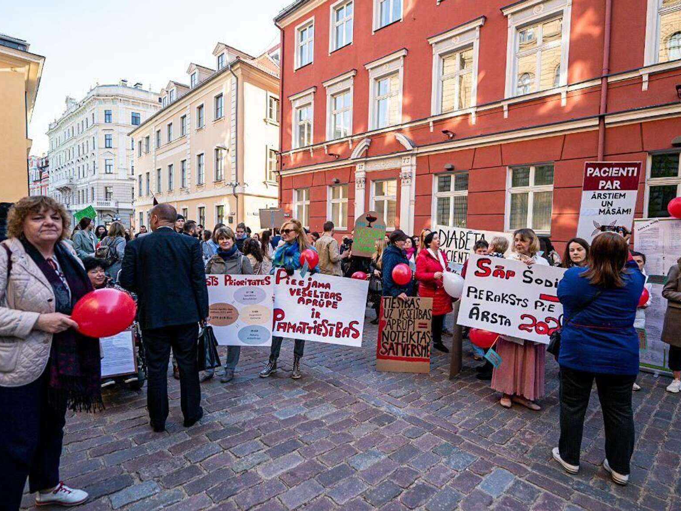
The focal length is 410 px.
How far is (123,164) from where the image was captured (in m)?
56.4

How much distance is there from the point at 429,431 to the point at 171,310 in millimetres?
2477

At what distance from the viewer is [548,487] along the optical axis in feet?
9.23

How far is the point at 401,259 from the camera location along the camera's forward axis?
17.9ft

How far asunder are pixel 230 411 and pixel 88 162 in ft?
215

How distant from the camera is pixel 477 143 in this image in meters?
11.4

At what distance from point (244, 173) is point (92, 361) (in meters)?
22.2

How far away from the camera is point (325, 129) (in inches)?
660

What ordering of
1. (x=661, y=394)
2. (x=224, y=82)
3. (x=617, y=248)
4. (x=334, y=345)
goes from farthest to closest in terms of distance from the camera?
(x=224, y=82) → (x=334, y=345) → (x=661, y=394) → (x=617, y=248)

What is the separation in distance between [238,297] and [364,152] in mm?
10993

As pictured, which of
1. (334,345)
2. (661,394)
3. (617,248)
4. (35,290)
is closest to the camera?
(35,290)

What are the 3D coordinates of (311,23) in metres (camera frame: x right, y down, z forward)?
(-1.21, -9.93, 17.41)

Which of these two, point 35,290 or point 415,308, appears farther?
point 415,308

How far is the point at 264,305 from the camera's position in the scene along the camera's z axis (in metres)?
4.93

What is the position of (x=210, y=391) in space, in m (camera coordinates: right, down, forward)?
(-1.41, 1.49, 4.48)

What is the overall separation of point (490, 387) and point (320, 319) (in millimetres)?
2158

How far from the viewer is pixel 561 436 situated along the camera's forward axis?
3029 mm

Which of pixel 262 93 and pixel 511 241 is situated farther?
pixel 262 93

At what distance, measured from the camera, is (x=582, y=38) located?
30.9ft

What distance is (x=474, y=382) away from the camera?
485 centimetres

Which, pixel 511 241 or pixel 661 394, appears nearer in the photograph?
pixel 661 394

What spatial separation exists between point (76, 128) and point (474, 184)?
69038 mm

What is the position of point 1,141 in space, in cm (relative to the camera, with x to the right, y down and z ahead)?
(-1679, -567, 2081)
